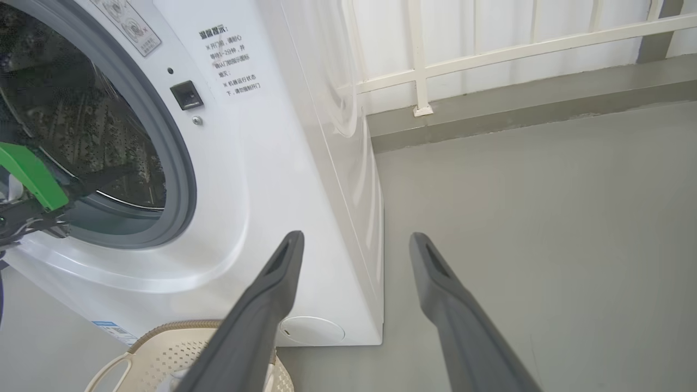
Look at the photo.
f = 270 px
**Depth to point [158, 306], please. Measure in metres. Answer in a sentence.**
The distance from the camera to point [158, 306] comes out to 0.401m.

**How far does the camera sit from point [343, 261] (metres)? Tell me briefly.**
From the lens, point [343, 261] is about 0.292m away.

**Give me the range from the camera to point [405, 289]. Measure in metres. Answer in a sentence.**
The distance from the camera to point [405, 289] comes out to 0.506m.

**What's the depth of point [438, 102] in this frame (metres)? Tell me briefly.**
From the lens, point [438, 102] is about 0.949m away.

**distance from point [158, 306] to point [177, 319] (metres)? Tell me briefly.**
The distance separating point [158, 306] and point [177, 319] is roughly 0.039m.

**How far from the camera would you say point [356, 193] is (metres)? Tell me briefly.**
The camera is separated from point [356, 193] by 0.380m.

**Could you work out the distance between point [438, 102] and point [323, 100] (metres)? Tell me briefly.**
From point [438, 102] to point [323, 100] it is 0.800m.

